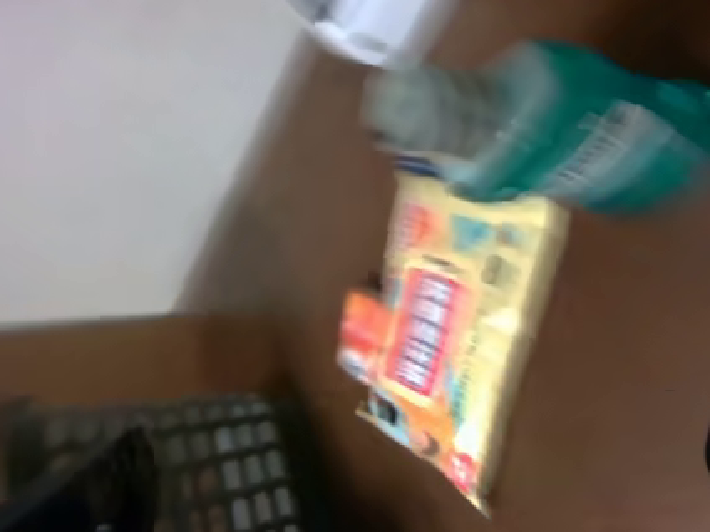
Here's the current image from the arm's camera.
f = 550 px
<question>What is the Euclidean distance from the gripper fingertips to the bottle at pixel column 595, row 136 (centimetres)? Digits only.</question>
<answer>14.7</answer>
